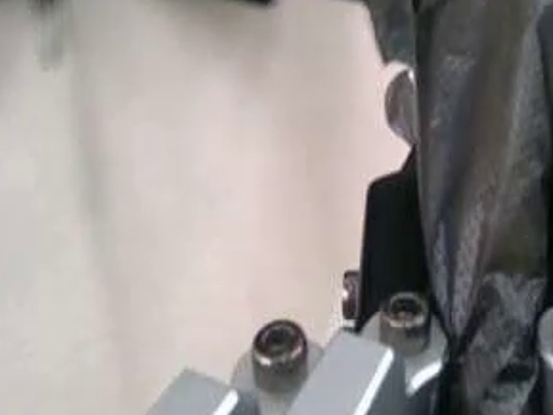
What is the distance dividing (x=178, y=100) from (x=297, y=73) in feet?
0.27

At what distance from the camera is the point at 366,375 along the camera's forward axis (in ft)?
0.26

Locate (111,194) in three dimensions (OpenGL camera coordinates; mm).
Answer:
(-101, 7, -420)

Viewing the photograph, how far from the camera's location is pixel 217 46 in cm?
41.1

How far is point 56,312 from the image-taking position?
0.43 m

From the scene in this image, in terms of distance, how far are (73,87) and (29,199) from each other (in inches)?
2.28

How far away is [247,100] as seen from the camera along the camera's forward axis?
432 millimetres

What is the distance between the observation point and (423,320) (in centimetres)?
9.3

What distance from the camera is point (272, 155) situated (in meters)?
0.45

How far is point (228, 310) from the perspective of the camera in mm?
485

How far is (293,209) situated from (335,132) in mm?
54

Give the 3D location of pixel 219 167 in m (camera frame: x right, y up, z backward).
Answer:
(-0.037, 0.021, -0.441)

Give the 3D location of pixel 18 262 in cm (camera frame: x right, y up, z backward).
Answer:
(-15.2, -2.4, -41.4)

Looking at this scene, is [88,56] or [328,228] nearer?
[88,56]

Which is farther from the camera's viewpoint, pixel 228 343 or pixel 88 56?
pixel 228 343

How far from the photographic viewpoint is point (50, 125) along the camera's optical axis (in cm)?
39.2

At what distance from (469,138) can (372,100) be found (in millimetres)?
380

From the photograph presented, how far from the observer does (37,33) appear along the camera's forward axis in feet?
1.22

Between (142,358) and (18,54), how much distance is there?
18.1 centimetres

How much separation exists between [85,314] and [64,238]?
1.78 inches
